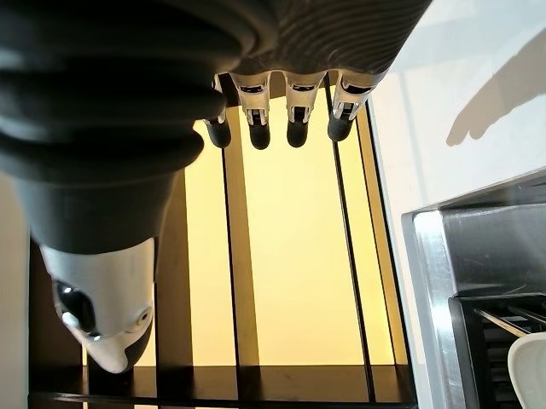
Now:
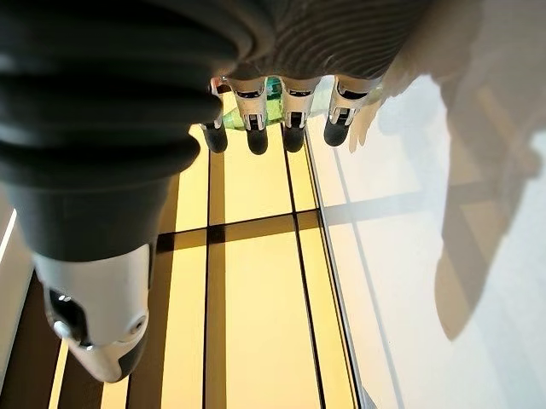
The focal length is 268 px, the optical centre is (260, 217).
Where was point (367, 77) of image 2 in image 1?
on the gripper
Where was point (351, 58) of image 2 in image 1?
on the gripper
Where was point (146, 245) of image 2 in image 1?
on the gripper
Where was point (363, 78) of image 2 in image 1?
on the gripper
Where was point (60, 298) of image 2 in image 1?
on the gripper
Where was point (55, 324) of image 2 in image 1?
on the gripper
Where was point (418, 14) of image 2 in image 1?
on the gripper
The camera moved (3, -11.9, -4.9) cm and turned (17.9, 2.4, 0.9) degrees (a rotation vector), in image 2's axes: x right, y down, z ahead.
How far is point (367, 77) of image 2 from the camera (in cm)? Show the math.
Same point in image 1: it moves with the camera, so can't triangulate
Depth ≈ 9.8 cm
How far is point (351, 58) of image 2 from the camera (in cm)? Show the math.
Same point in image 1: it moves with the camera, so can't triangulate
Depth ≈ 8.3 cm
